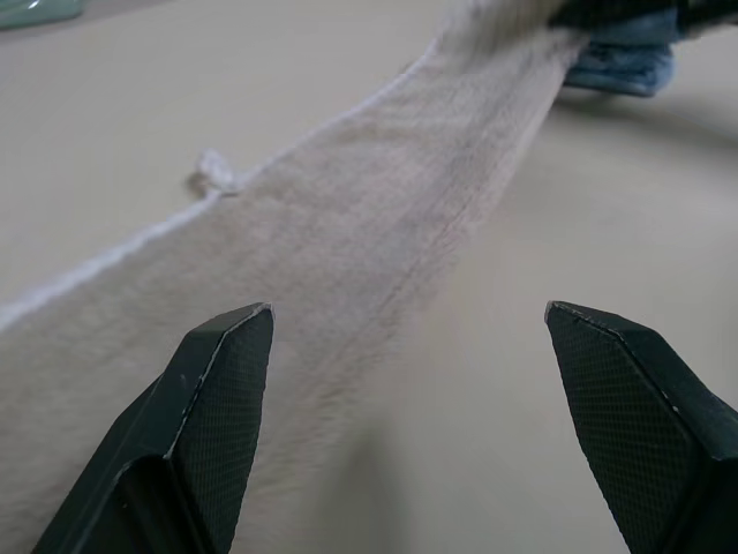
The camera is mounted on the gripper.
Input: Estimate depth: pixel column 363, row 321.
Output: About 15.7 cm
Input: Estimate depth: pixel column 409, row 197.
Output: About 22.0 cm
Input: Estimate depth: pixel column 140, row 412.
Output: About 6.2 cm
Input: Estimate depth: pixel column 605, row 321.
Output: About 8.1 cm
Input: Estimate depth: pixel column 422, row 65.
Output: About 34.6 cm
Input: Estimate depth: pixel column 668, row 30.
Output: About 28.8 cm
